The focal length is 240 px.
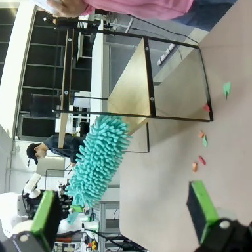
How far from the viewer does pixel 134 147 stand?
114.4 centimetres

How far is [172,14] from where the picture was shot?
2.138 feet

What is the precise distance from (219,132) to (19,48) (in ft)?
17.29

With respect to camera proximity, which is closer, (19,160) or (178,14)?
(178,14)

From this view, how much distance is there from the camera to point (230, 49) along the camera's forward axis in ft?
1.61

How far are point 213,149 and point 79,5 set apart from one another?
1.655ft

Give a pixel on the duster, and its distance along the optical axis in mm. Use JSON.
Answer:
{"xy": [97, 160], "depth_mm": 535}

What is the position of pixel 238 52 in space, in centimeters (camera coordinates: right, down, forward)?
(24.7, -15.4, 46.4)

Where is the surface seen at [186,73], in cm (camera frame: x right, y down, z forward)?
(18.3, -15.6, 69.4)

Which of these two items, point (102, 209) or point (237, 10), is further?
point (102, 209)

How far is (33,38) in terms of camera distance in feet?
16.52

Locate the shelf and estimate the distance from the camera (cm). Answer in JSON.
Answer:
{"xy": [135, 85], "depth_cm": 58.4}

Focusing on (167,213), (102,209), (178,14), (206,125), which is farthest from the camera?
(102,209)

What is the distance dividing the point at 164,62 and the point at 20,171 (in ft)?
12.98

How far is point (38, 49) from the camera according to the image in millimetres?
5073

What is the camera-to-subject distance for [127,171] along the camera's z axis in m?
1.23

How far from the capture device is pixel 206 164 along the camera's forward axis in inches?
22.20

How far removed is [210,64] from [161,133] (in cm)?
35.0

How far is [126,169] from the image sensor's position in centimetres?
124.8
